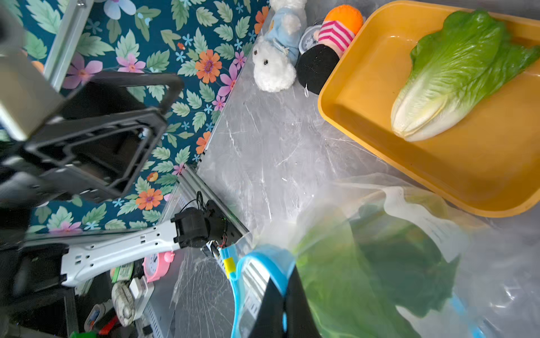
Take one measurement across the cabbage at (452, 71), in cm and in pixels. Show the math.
Real span ≈ 13.7 cm
Opposite edges: (425, 36), (477, 103)
Span in pixels = √((477 - 425)² + (103 - 36)²) = 85 px
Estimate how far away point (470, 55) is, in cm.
26.3
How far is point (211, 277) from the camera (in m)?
0.575
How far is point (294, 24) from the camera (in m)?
0.423
